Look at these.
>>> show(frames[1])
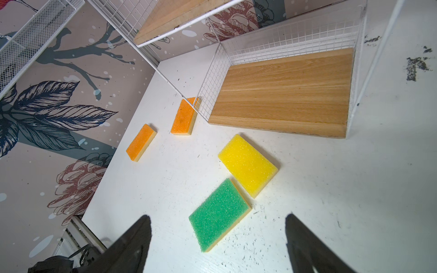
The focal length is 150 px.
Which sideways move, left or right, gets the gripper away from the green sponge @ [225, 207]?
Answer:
left
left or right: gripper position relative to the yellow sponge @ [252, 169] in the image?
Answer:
left
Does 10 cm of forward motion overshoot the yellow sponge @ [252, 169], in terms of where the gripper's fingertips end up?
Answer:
no
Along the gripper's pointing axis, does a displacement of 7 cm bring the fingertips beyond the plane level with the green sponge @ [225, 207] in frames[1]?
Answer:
no
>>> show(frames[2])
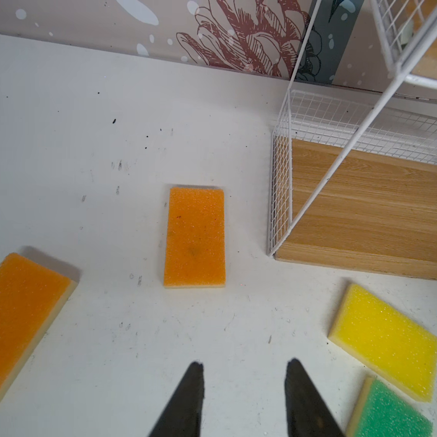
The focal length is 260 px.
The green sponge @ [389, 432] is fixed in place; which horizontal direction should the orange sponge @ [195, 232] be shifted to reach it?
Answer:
right
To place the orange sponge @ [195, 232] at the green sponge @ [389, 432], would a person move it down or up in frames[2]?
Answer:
down
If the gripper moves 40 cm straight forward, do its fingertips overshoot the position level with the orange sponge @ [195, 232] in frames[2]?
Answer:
yes
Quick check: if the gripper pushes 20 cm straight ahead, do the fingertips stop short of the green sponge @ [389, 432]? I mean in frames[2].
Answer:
no
